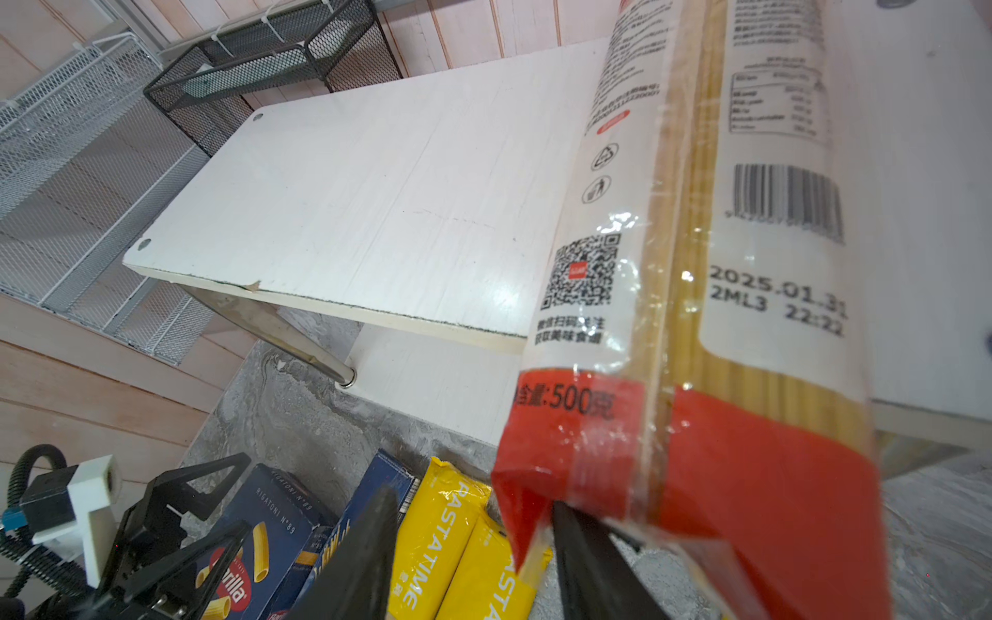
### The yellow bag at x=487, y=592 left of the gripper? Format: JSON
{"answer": false}

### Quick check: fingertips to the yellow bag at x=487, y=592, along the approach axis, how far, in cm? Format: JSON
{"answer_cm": 13.1}

